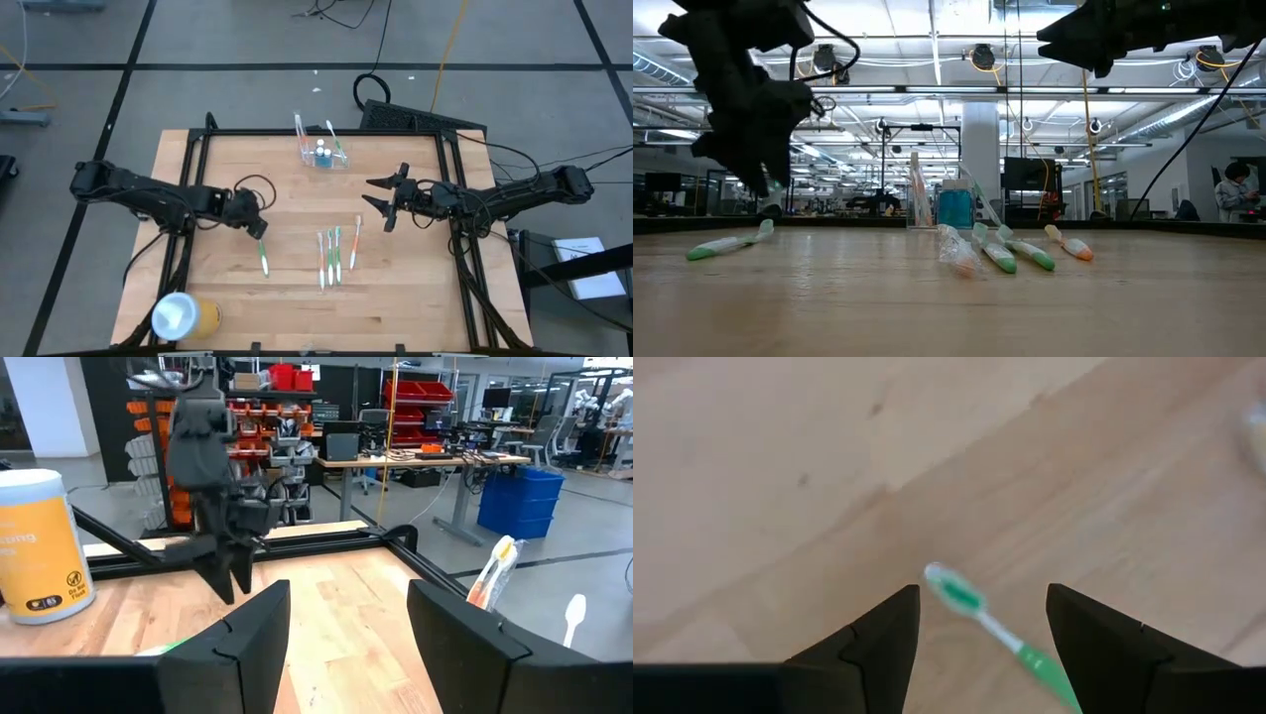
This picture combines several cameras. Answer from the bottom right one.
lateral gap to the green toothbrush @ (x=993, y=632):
1.2 centimetres right
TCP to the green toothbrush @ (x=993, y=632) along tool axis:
4.4 centimetres
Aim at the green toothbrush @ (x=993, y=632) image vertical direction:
down
